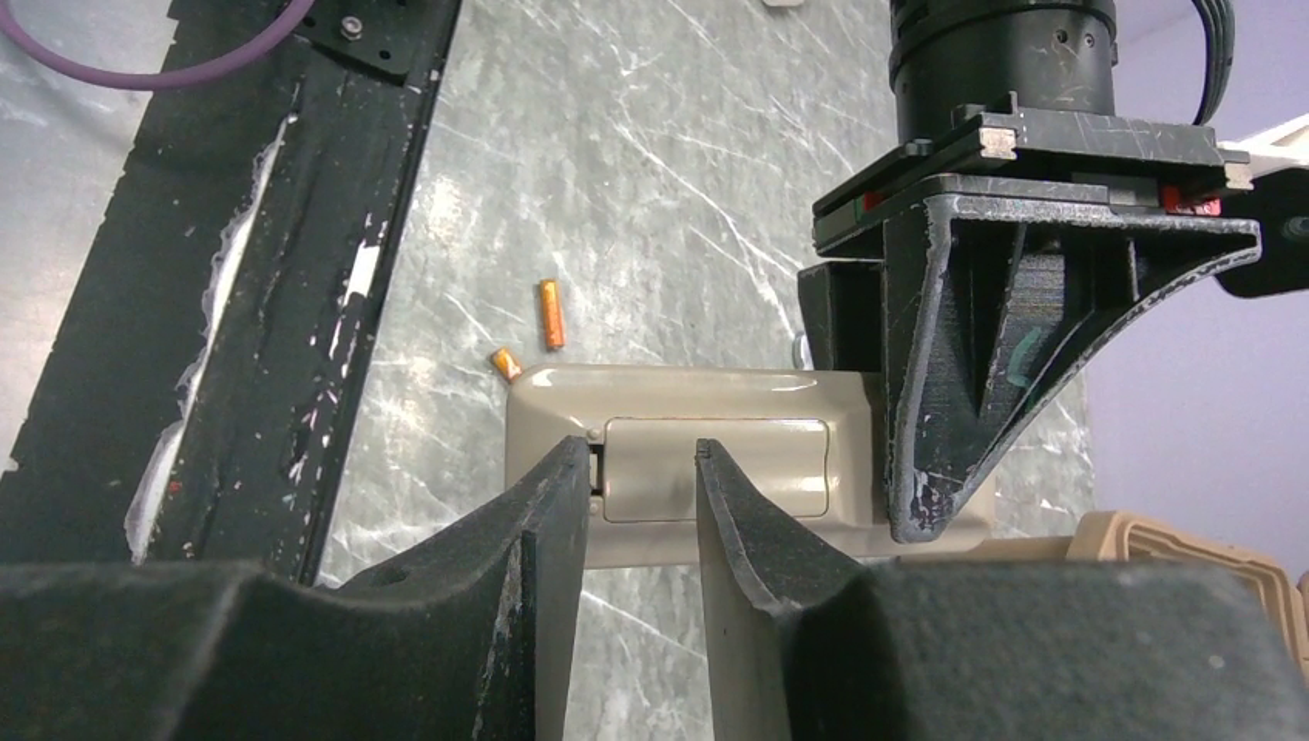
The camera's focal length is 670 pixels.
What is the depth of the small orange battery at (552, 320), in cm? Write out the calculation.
True size ~ 4.4 cm
Opposite edges: (548, 279), (556, 350)
Size in pixels = sqrt((556 - 548)**2 + (350 - 279)**2) = 71 px
Distance = focal length * true size / size in pixels = 670 * 4.4 / 71 = 41.5 cm
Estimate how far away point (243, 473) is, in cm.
31.6
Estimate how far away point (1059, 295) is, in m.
0.17
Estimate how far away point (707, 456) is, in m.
0.13
